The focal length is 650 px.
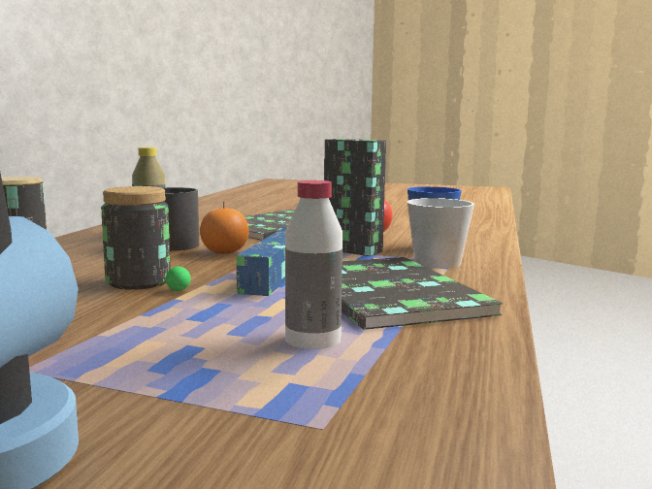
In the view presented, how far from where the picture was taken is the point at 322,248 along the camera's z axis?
0.56 metres

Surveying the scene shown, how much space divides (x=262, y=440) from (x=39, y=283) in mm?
169

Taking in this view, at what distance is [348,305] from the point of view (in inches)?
26.37

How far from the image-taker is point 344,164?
95.4cm

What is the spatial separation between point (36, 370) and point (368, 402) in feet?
0.89

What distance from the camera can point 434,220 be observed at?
0.87m

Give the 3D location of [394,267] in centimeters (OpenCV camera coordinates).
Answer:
(8.8, 2.9, 83.4)

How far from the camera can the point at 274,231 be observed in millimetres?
1085

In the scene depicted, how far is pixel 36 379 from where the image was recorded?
0.42 m

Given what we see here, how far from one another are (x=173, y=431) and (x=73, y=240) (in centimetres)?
70.9

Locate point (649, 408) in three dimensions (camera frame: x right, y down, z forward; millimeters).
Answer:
(920, 467, 1870)

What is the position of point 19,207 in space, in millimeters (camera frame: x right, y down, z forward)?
(-380, -46, 797)

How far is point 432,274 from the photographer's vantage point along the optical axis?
801mm

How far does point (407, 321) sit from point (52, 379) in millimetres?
348

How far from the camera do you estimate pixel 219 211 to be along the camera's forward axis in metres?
0.94

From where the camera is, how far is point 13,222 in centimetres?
38.9
